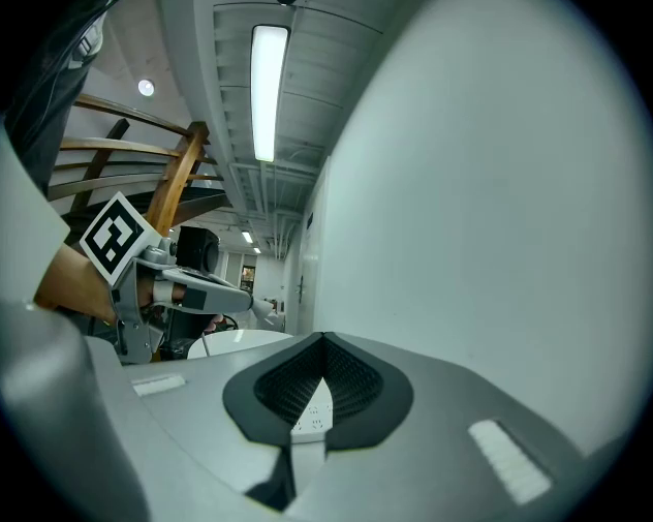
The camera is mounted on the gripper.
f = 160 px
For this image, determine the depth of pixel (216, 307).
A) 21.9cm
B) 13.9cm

B

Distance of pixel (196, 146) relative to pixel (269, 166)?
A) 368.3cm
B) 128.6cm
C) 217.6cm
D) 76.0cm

D

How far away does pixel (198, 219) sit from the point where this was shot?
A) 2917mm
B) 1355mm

A

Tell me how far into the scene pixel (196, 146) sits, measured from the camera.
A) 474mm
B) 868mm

B

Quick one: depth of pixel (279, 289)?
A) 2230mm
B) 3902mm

B

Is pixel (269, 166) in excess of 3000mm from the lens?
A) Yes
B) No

B

